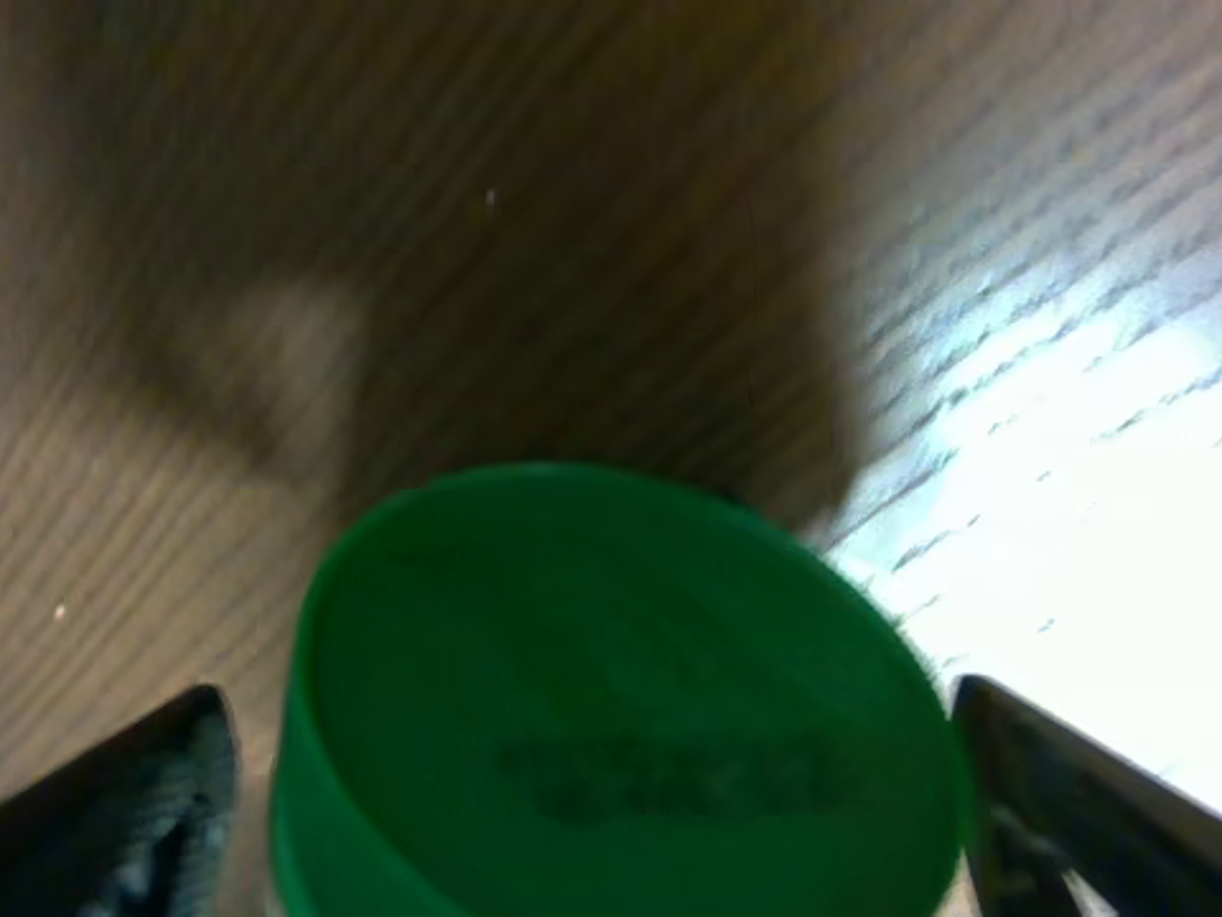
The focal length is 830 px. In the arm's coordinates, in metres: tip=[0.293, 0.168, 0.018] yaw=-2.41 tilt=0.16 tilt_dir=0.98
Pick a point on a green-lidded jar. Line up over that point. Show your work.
Green-lidded jar: pixel (619, 727)
Where the gripper would land: (573, 757)
Offset right in the picture ≈ 0.006 m
Offset up in the picture ≈ 0.011 m
Picture right, in the arm's axes = (cos(yaw), sin(yaw)) = (cos(-2.41), sin(-2.41)) = (-0.744, -0.668)
Picture up, in the arm's axes = (-sin(yaw), cos(yaw)) = (0.668, -0.744)
Move = offset right · picture right + offset up · picture up = 0.006 · (-0.744, -0.668) + 0.011 · (0.668, -0.744) = (0.003, -0.012) m
Target = tip + move = (0.293, 0.168) + (0.003, -0.012) = (0.296, 0.156) m
Distance to move = √(0.003² + (-0.012)²) = 0.012 m
Lined up to begin with (within 0.02 m)? 0.012 < 0.02, so yes
